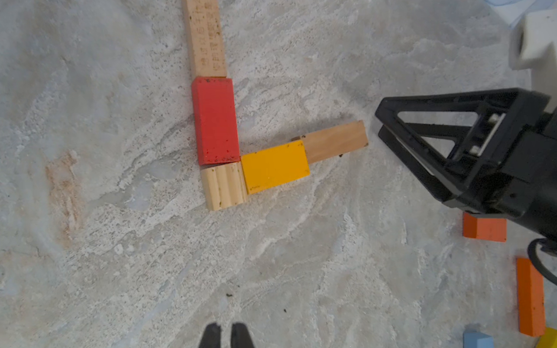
1. Please report the distance between the lens and the red block at (215,120). Reply in plain English.
It's 21.0 centimeters away.
2. What distance is the wood block at (335,141) from the camera at? Reply in plain English.
Estimated at 27.4 centimeters.
3. Give the depth of the yellow block at (275,168) relative to the camera. Reply in plain English.
Its depth is about 23.5 centimeters.
4. Is it the case that the long wood bar at (203,24) is closer to the camera than the orange bar at (530,296)?
yes
5. I'm trying to tell which is farther from the camera, the small wood square at (224,185) or the point at (471,314). Reply in plain English.
The point at (471,314), it's more distant.
6. Estimate the camera's range to the point at (503,99). Reply in plain English.
I'd say 21.5 centimeters.
7. Guess how far the point at (208,339) is from the lens. Reply in plain English.
Close to 8.3 centimeters.
